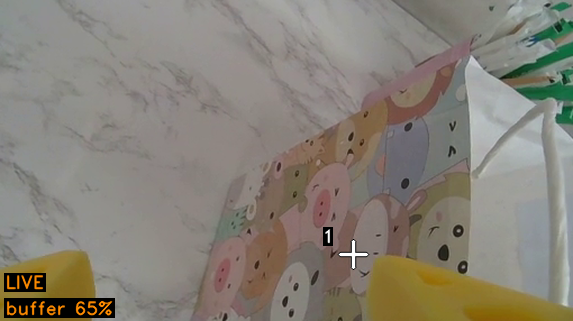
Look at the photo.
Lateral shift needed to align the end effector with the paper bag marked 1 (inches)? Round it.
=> 3 in to the right
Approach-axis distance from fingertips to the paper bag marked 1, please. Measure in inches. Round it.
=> ~4 in
